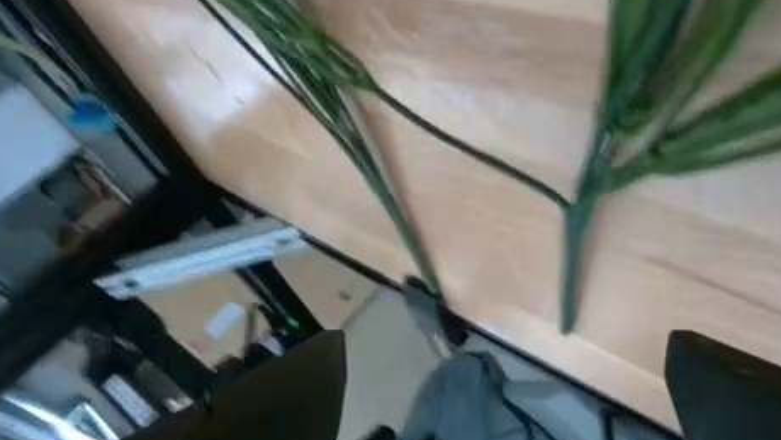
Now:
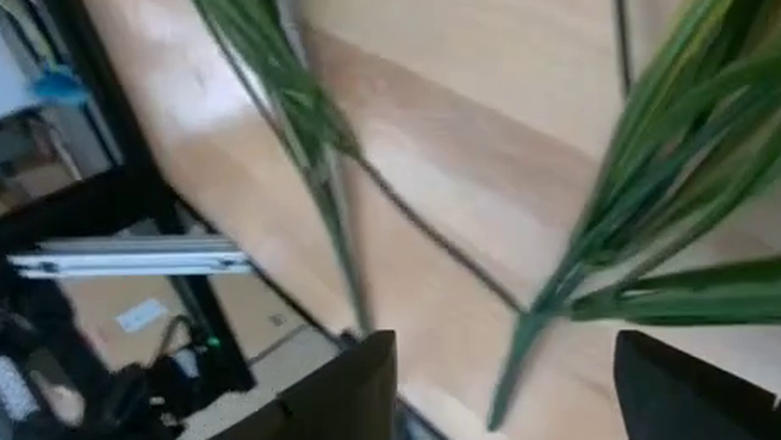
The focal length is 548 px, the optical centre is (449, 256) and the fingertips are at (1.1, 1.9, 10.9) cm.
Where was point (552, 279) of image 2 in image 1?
[588, 160]
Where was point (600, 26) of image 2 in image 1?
out of view
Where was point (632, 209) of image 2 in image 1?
[650, 62]
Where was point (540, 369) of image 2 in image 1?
[598, 255]
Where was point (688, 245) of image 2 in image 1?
[705, 80]
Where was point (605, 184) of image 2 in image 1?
[616, 40]
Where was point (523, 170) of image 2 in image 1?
[536, 60]
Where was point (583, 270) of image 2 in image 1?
[614, 140]
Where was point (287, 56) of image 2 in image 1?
[280, 5]
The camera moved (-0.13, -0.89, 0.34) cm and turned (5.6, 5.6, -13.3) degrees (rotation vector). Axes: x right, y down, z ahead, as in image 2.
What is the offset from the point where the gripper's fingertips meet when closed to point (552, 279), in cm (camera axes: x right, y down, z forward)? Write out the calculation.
Same point in image 1: (588, 160)
Lens distortion: small
Corrected for the turn = (588, 160) rotated by (-5.6, -5.6, 13.3) degrees = (543, 243)
Disparity in y = 243 - 279 = -36 px
Pixels from centre = 243 - 256 = -13 px
Depth = (focal length * move down - pixels from centre * move ahead) / disparity = (548 * (-0.89) - (-13) * 0.34) / (-36) = (-487.72 - (-4.42)) / (-36) = -483.3 / (-36) = 13.4 cm
Right of the camera = (x - centre x) * depth / focal length = (552 - 449) * 13.4 / 548 = 2.5 cm
Down from the camera = (y - centre y) * depth / focal length = (279 - 256) * 13.4 / 548 = 0.6 cm
Offset = (right, down, depth) - fingertips = (2.5, 0.6, 13.4) - (1.1, 1.9, 10.9) = (1.4, -1.3, 2.5) cm
Between the fingers? no
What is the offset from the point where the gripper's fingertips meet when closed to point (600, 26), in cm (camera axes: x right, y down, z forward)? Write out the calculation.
Same point in image 1: out of view, so can't triangulate
Estimated depth ~ 9.6 cm
Right of the camera = (x - centre x) * depth / focal length = (600 - 449) * 9.6 / 548 = 2.6 cm
Down from the camera = (y - centre y) * depth / focal length = (26 - 256) * 9.6 / 548 = -4.0 cm
Offset = (right, down, depth) - fingertips = (2.6, -4.0, 9.6) - (1.1, 1.9, 10.9) = (1.5, -5.9, -1.3) cm
Between the fingers? no
